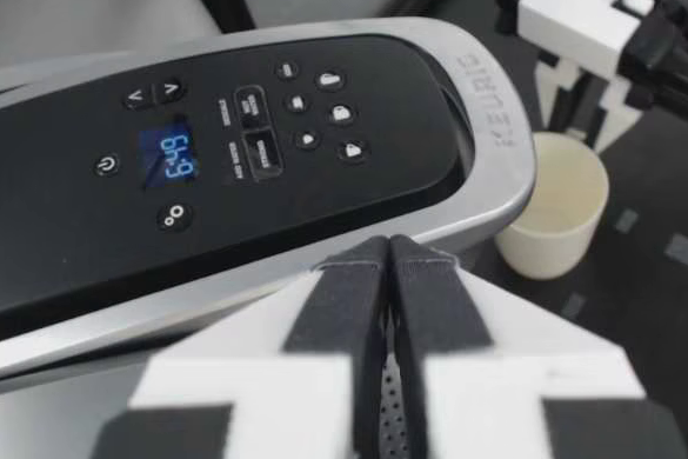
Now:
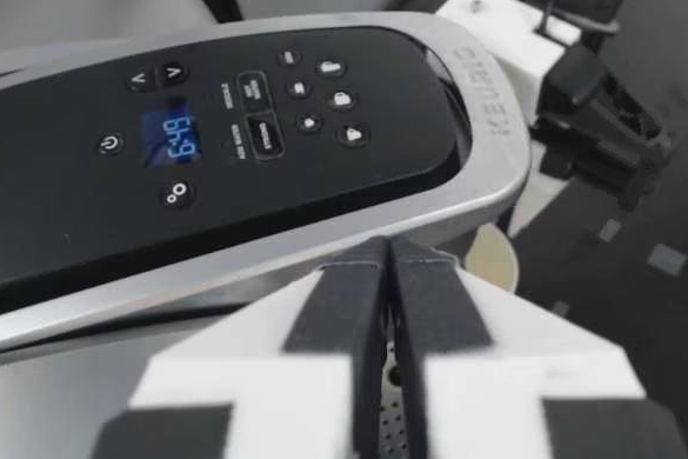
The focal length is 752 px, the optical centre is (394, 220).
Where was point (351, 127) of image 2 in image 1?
[350, 143]
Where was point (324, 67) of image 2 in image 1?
[323, 80]
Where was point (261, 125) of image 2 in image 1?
[259, 142]
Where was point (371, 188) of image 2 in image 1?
[370, 207]
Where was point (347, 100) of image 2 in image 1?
[346, 114]
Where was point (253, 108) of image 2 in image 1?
[251, 125]
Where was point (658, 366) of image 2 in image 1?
[675, 360]
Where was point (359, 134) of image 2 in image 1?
[358, 150]
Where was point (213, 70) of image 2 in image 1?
[210, 85]
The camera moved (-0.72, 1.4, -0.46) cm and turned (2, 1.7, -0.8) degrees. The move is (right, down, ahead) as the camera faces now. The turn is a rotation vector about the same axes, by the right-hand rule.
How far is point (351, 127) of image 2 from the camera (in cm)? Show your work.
In image 1: (350, 143)
Lens distortion: small
Without the rotation = (350, 143) rotated by (-2, -1.7, 0.8) degrees = (329, 169)
Disparity in y = 169 - 127 = 42 px
Pixels from centre = 169 - 220 = -51 px
Depth = (focal length * move down - pixels from centre * move ahead) / disparity = (752 * 1.4 - (-51) * (-0.46)) / 42 = (1052.8 - 23.46) / 42 = 1029.34 / 42 = 24.5 cm
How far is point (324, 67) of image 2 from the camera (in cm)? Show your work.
In image 1: (323, 80)
Lens distortion: small
Without the rotation = (323, 80) rotated by (-2, -1.7, 0.8) degrees = (303, 105)
Disparity in y = 105 - 67 = 38 px
Pixels from centre = 105 - 220 = -115 px
Depth = (focal length * move down - pixels from centre * move ahead) / disparity = (752 * 1.4 - (-115) * (-0.46)) / 38 = (1052.8 - 52.9) / 38 = 999.9 / 38 = 26.3 cm
